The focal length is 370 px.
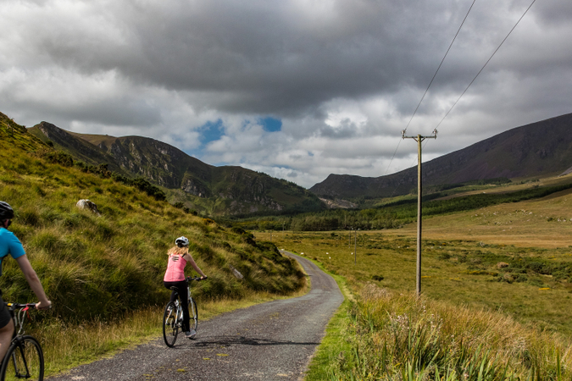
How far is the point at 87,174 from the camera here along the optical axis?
29.3 m

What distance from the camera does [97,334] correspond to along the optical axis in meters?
8.09

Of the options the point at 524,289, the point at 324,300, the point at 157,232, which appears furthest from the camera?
the point at 524,289

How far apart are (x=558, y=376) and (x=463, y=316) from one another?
6.98 m

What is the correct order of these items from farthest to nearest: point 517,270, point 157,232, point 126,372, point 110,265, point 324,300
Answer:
point 517,270
point 324,300
point 157,232
point 110,265
point 126,372

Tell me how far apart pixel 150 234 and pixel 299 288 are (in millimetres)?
21847

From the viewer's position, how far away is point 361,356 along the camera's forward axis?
6506 mm

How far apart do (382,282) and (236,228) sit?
24.3 metres

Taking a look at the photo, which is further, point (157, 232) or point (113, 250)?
point (157, 232)

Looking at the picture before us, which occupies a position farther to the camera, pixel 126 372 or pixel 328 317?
pixel 328 317

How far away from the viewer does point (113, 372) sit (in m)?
6.06

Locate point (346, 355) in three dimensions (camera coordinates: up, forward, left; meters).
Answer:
(-3.61, 7.80, -1.31)

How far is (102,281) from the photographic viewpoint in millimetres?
11342

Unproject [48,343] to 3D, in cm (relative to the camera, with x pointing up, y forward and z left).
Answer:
(-307, 713, 472)

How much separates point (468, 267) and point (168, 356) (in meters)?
81.2

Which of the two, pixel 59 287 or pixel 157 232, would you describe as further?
pixel 157 232

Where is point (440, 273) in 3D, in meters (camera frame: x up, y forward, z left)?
(-15.13, 65.38, -27.42)

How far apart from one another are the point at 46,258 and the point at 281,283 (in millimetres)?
24258

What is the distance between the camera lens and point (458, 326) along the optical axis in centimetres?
795

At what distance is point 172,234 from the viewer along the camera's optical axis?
815 inches

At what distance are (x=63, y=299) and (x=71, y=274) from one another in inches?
31.7

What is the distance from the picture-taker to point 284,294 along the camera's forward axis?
30.5 m

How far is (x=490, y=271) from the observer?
6988cm
